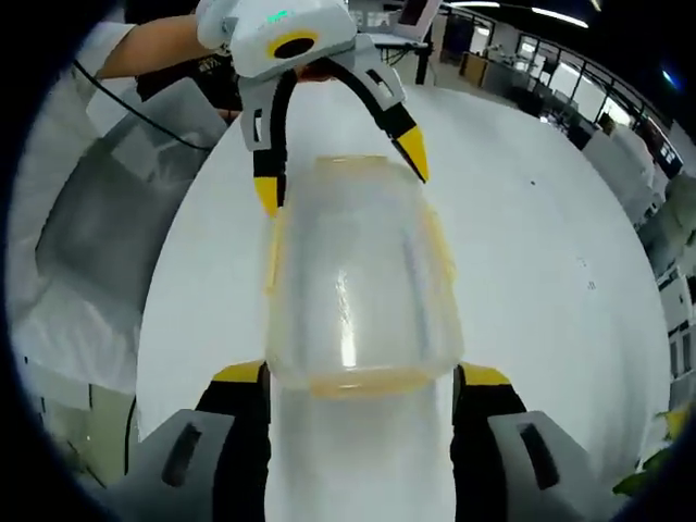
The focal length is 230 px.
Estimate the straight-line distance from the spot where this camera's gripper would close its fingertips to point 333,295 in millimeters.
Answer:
60

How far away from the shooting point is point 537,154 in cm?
38.3

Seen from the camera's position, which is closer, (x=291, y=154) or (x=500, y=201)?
(x=500, y=201)

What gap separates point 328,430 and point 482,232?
25.9 centimetres

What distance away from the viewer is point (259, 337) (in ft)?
0.591

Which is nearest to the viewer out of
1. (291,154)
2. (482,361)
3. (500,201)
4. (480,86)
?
(482,361)

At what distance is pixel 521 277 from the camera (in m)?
0.215

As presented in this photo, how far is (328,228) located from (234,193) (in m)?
0.173

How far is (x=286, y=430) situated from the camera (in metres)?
0.142

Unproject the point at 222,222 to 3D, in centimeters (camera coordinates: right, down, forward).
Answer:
(-16.3, -5.1, 24.3)

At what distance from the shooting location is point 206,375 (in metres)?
0.157

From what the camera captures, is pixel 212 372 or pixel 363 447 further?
pixel 212 372

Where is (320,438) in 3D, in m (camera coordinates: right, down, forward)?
(-0.028, 0.135, 0.140)

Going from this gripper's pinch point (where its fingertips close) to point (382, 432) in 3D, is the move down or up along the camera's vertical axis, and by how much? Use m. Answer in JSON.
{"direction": "down", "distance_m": 0.075}

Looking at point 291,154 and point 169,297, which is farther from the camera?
point 291,154

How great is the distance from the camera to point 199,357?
6.50 inches

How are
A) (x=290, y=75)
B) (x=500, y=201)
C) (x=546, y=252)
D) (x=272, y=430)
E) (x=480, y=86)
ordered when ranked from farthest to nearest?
(x=480, y=86)
(x=500, y=201)
(x=546, y=252)
(x=272, y=430)
(x=290, y=75)

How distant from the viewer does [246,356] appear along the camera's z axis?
0.560ft

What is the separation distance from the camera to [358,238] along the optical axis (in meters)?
0.191

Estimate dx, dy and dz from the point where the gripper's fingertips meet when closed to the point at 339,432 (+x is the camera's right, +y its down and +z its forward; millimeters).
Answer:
(-24, 74, 16)

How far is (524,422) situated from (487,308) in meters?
0.171

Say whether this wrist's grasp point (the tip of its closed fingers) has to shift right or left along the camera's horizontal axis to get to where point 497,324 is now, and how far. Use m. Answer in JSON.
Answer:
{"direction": "right", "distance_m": 0.125}

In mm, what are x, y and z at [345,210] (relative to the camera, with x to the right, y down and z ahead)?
(-10, -48, 201)

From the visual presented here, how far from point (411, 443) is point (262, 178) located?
0.241 m

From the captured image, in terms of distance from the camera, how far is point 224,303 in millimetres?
193

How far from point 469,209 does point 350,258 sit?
0.588 ft

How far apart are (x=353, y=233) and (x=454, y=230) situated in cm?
12.4
